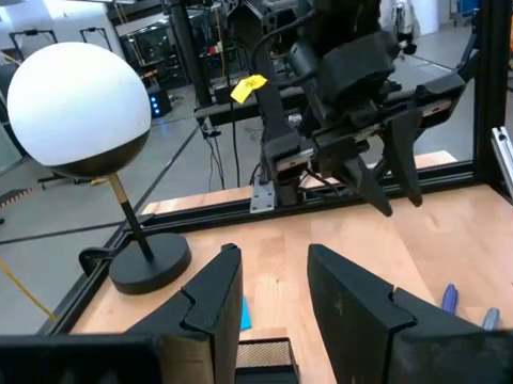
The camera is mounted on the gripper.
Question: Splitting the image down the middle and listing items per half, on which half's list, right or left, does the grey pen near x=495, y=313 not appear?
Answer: left

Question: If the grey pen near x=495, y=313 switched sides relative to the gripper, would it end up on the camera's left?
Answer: yes

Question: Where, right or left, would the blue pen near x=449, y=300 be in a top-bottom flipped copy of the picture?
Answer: right

